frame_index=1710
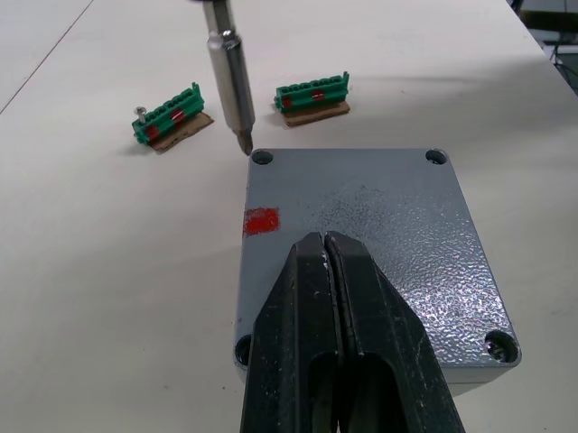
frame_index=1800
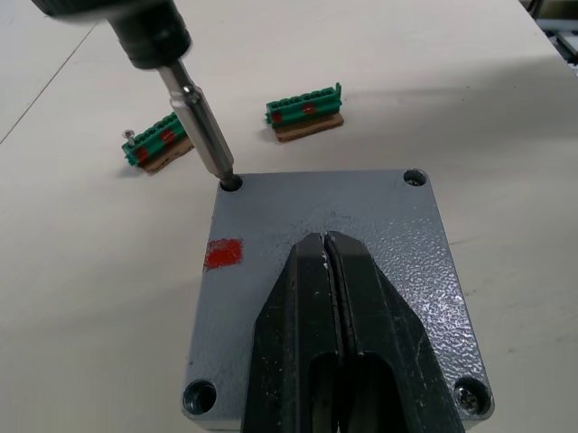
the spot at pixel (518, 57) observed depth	25.5 cm
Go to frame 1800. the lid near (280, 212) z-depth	11.1 cm
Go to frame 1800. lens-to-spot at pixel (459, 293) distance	9.3 cm
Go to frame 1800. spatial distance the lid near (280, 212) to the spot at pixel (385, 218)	3.2 cm
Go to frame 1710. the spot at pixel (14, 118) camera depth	21.9 cm
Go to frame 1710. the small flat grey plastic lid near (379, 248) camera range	10.6 cm
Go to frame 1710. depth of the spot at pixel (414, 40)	28.0 cm
